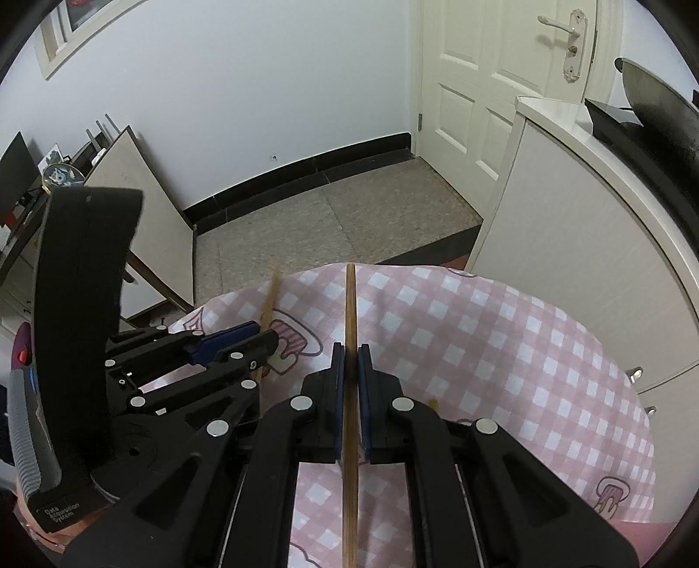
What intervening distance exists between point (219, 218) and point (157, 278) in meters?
0.618

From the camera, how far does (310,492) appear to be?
12.0cm

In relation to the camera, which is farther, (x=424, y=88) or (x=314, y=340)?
(x=424, y=88)

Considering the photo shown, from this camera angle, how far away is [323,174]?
128.0 cm

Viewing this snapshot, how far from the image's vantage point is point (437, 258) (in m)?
0.974

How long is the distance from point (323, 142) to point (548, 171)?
119.7cm

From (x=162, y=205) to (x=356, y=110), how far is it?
1005 mm

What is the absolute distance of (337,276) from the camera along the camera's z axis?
17.7 cm

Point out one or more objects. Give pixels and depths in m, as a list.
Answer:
- small table (502, 332): 0.138 m
- white door (489, 87): 0.668 m

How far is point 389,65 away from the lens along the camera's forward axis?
0.947 meters

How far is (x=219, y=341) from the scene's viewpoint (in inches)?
5.44

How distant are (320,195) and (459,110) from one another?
29.21 inches

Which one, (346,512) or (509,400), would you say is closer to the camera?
(346,512)

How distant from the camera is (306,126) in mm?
1123

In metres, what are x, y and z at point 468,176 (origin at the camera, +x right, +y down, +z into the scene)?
(0.533, -0.491, 1.056)

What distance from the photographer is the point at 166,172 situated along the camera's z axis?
0.996 metres

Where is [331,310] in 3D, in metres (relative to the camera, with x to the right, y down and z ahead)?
(-0.010, 0.015, 0.165)

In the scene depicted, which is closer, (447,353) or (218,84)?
(447,353)
